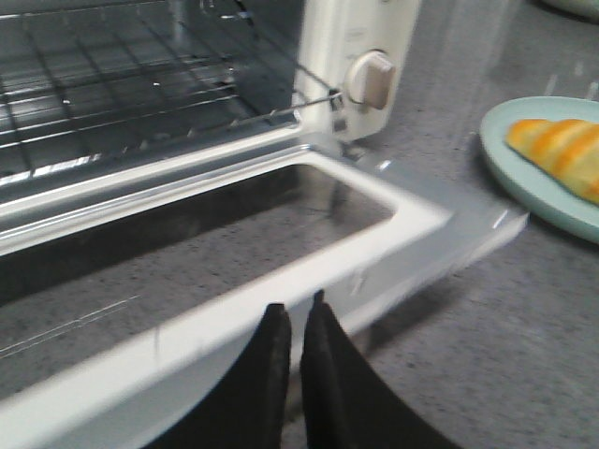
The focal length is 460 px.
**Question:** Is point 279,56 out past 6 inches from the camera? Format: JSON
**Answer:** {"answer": true}

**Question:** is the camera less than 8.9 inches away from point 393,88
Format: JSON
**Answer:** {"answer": false}

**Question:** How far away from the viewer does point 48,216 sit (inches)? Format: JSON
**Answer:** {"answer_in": 9.1}

